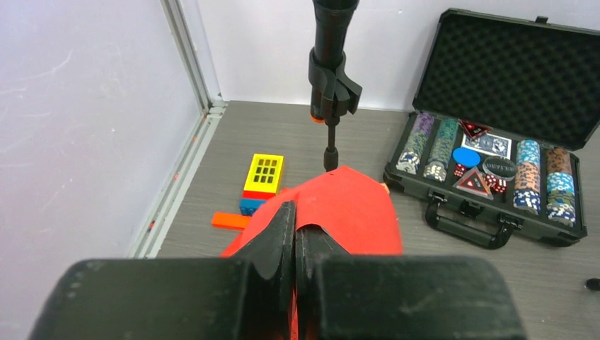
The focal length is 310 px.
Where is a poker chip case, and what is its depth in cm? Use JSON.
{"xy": [511, 76], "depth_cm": 60.4}
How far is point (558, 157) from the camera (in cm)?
57.9
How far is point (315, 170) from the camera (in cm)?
66.8
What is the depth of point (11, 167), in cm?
37.6
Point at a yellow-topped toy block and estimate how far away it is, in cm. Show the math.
Pixel: (263, 180)
Endpoints: (248, 171), (281, 174)
Size in the image = sqrt((281 - 248)**2 + (174 - 171)**2) = 33 px
Physical size ~ 6.7 cm
Distance = focal length * physical size / size in the image = 310 * 6.7 / 33 = 62.9 cm
